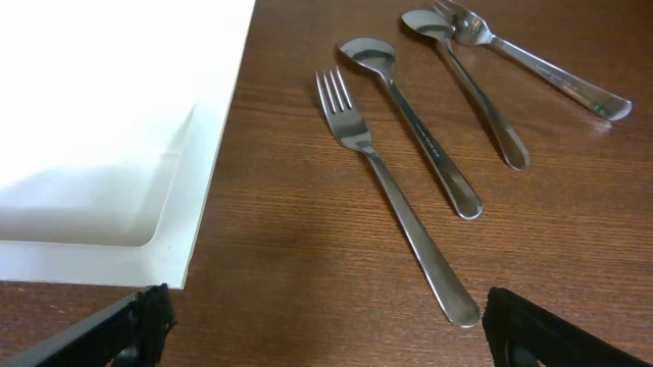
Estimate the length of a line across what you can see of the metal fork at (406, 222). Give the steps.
Physical size ≈ 21.0 cm
Edge pixels: (320, 74), (467, 327)
Size in pixels = √((467 - 320)² + (327 - 74)²) = 293 px
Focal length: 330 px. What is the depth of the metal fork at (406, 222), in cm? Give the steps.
Distance = focal length × physical size / size in pixels = 330 × 21.0 / 293 = 23.7 cm
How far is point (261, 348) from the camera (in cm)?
17.0
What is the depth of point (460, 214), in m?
0.214
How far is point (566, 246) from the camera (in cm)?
20.9
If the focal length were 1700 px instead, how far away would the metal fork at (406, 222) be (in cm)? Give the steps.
Distance = focal length × physical size / size in pixels = 1700 × 21.0 / 293 = 121.8 cm
